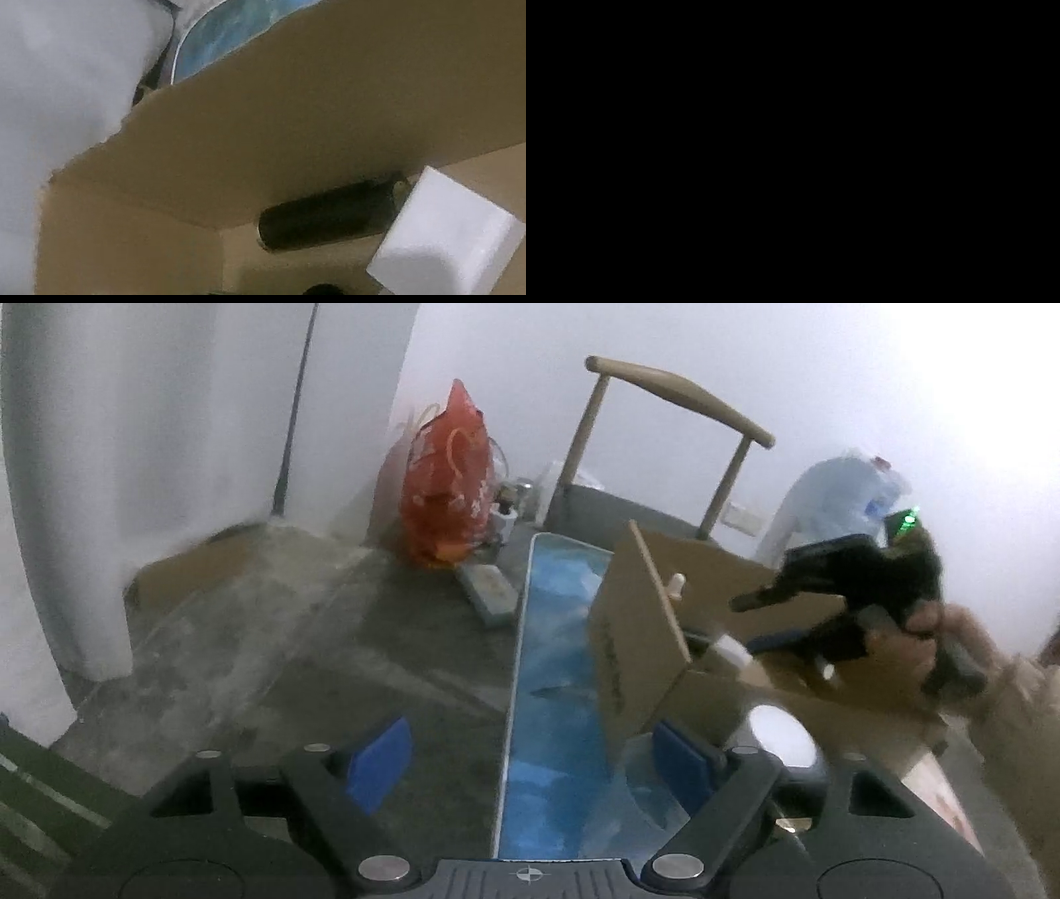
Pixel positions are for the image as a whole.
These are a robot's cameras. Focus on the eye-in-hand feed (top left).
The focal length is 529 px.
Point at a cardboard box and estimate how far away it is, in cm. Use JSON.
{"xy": [430, 10], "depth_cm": 12.1}
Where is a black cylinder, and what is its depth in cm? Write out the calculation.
Pixel: (327, 217)
Endpoints: (330, 189), (341, 241)
Apparent span = √((341 − 330)² + (241 − 189)²) = 53 px
True span ≈ 2.3 cm
Depth = focal length × true span / apparent span = 529 × 2.3 / 53 = 23.0 cm
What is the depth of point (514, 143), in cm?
18.5
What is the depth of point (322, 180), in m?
0.222
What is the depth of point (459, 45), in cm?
13.3
